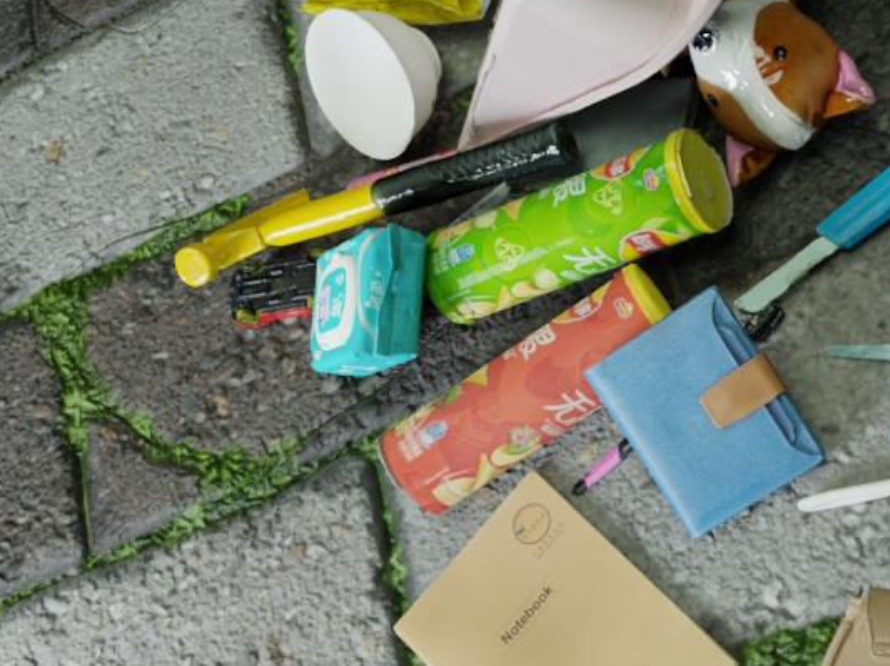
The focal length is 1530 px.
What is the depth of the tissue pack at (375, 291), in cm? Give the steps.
Edge pixels: (368, 227), (367, 376)
Actual size across the line of sight ≈ 10.5 cm
Size in the image = sqrt((368 - 367)^2 + (376 - 227)^2) = 149 px
Distance from the camera = focal length * actual size / size in the image = 1530 * 10.5 / 149 = 107.8 cm
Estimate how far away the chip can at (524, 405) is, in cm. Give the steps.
Edge pixels: (397, 485), (667, 300)
Actual size across the line of sight ≈ 22.1 cm
Size in the image = sqrt((667 - 397)^2 + (485 - 300)^2) = 327 px
Distance from the camera = focal length * actual size / size in the image = 1530 * 22.1 / 327 = 103.4 cm
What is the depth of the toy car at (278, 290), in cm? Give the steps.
Edge pixels: (229, 290), (315, 290)
Actual size across the line of sight ≈ 6.5 cm
Size in the image = 315 - 229 = 86 px
Distance from the camera = focal length * actual size / size in the image = 1530 * 6.5 / 86 = 115.6 cm
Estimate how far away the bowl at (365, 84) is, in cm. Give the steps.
Edge pixels: (372, 11), (372, 159)
Actual size across the line of sight ≈ 11.4 cm
Size in the image = 159 - 11 = 148 px
Distance from the camera = focal length * actual size / size in the image = 1530 * 11.4 / 148 = 117.9 cm
